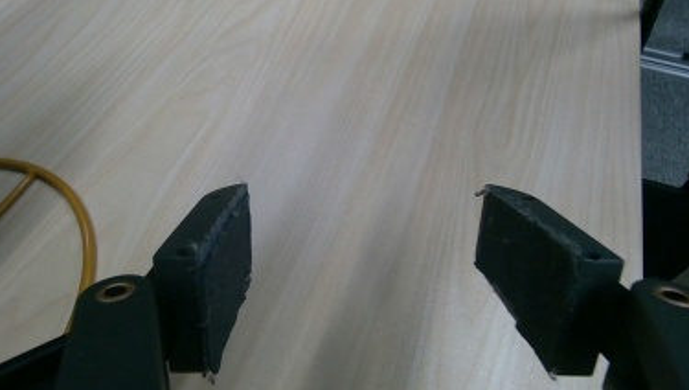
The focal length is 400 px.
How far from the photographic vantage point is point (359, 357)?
165mm

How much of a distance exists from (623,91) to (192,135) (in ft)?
0.832

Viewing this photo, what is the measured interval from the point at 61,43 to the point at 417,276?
0.895 ft

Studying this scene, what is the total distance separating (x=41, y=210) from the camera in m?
0.195

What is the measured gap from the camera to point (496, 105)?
0.764 feet

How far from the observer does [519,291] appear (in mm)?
89

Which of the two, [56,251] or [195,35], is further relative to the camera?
[195,35]

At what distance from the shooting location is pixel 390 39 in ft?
0.856

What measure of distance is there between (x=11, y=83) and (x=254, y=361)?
23.2 cm

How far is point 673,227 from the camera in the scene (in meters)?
0.398

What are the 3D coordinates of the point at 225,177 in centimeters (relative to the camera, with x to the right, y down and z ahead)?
(-6.3, -0.9, 20.7)

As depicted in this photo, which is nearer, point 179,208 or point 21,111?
point 179,208

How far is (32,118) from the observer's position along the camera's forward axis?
0.738 feet

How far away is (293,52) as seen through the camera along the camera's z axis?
0.834 ft

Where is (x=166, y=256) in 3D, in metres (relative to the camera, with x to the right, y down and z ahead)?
(-0.032, 0.011, 0.070)

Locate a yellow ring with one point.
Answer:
(54,195)

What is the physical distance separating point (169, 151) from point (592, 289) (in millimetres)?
203

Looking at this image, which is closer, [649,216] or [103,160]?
[103,160]
